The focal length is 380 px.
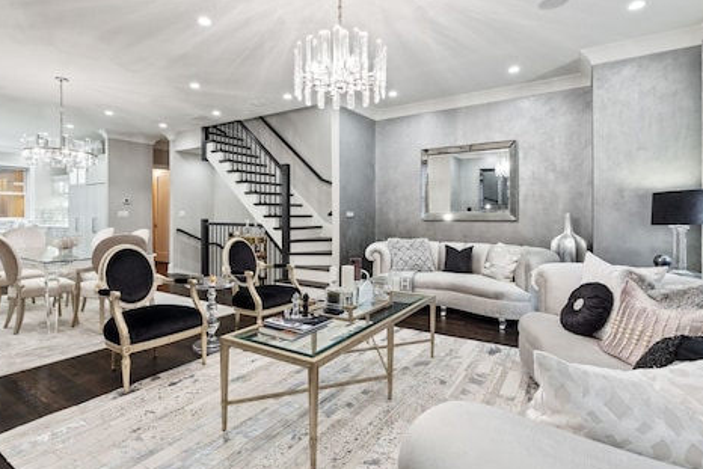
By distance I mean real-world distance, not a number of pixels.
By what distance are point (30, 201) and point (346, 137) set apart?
832 centimetres

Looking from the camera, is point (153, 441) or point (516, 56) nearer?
point (153, 441)

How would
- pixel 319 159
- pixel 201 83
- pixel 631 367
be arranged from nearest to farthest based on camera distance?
pixel 631 367 < pixel 201 83 < pixel 319 159

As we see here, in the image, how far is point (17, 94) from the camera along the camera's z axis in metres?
5.23

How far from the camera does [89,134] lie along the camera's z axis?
804 cm

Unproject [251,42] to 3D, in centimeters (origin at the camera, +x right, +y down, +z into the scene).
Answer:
(-102, -194, 378)

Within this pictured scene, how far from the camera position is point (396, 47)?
12.9 ft

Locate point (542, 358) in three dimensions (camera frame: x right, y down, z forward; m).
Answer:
(0.40, 0.26, 0.84)

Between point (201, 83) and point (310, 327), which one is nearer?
point (310, 327)

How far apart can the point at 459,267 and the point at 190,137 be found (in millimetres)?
5755

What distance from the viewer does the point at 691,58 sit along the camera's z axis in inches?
147

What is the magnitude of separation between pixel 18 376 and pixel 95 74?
3.57m

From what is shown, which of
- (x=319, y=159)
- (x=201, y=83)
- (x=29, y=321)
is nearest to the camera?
(x=29, y=321)

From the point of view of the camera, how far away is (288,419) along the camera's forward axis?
2.28 m

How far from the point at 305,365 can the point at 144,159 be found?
8.15 metres

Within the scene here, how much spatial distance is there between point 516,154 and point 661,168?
1663 mm

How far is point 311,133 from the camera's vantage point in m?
7.04

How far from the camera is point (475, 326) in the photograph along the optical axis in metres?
4.31

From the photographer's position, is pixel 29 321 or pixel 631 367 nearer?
pixel 631 367

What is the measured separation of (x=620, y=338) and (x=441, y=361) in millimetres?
1384

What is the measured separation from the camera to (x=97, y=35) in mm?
3570

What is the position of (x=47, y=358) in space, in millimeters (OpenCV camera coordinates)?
(-2520, 1017, 3138)

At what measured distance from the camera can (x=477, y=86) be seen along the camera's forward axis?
5.22 m
